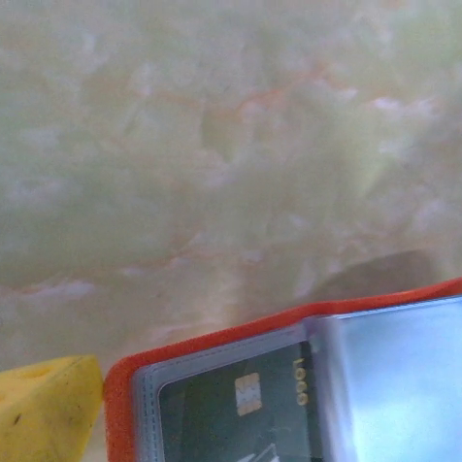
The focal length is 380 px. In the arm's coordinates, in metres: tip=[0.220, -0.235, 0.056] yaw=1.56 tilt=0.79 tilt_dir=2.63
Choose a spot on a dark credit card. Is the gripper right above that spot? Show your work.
Dark credit card: pixel (238, 408)
Where the gripper would land: (252, 340)
Error right in the picture ≈ -0.005 m
Error up in the picture ≈ -0.019 m
Picture right, in the arm's axes = (cos(yaw), sin(yaw)) = (cos(1.56), sin(1.56)) = (0.011, 1.000)
Picture up, in the arm's axes = (-sin(yaw), cos(yaw)) = (-1.000, 0.011)
Move = error right · picture right + error up · picture up = -0.005 · (0.011, 1.000) + (-0.019) · (-1.000, 0.011) = (0.019, -0.005) m
Goal = tip + move = (0.220, -0.235) + (0.019, -0.005) = (0.239, -0.240) m
Length of the move = √(0.019² + (-0.005)²) = 0.01965 m
Lined up (within 0.02 m)? 0.01965 < 0.02, so yes
